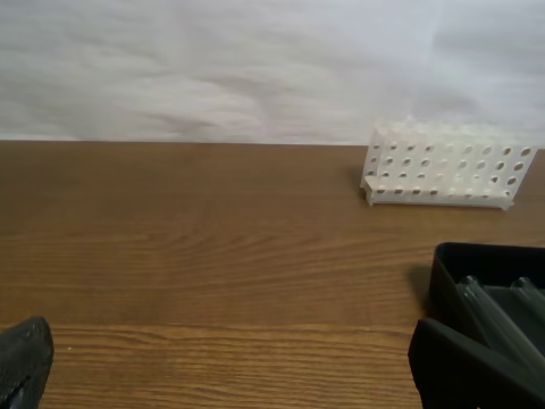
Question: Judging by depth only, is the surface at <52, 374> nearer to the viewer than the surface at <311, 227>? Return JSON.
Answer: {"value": true}

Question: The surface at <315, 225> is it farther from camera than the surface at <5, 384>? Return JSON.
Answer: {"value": true}

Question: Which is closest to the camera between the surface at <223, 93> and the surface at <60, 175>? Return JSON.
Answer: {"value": "surface at <60, 175>"}

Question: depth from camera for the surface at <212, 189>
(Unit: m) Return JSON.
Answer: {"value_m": 0.495}

